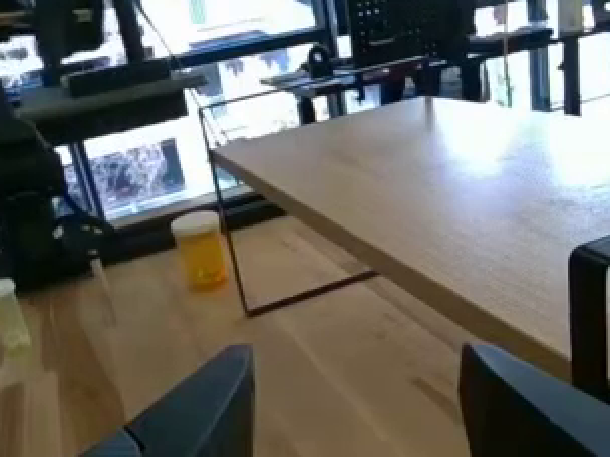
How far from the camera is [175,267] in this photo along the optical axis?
69.9 centimetres

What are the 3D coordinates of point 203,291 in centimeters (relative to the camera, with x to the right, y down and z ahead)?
(-9.6, 6.1, 62.1)

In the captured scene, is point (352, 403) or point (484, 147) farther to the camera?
point (352, 403)

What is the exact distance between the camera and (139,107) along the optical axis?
1094 mm

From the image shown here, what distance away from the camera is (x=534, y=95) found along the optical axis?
12.068ft

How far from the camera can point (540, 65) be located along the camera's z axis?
362.7 centimetres

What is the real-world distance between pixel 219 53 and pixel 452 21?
4.661 feet

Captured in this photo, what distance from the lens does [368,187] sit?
0.34 metres

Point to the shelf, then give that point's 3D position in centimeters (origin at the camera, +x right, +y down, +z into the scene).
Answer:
[514, 197], at (9.3, -1.4, 29.2)

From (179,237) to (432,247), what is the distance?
1.333 ft

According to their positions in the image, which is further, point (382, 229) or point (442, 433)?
point (442, 433)

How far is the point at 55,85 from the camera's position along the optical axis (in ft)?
4.00

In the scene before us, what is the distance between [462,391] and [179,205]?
783 millimetres

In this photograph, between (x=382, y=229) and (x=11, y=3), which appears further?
(x=11, y=3)

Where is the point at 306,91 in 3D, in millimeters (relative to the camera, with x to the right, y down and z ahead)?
(4, -544, 2631)

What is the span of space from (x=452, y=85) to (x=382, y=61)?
43.20 inches

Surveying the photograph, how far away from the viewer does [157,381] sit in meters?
0.48

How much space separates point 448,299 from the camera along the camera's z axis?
21.6 cm
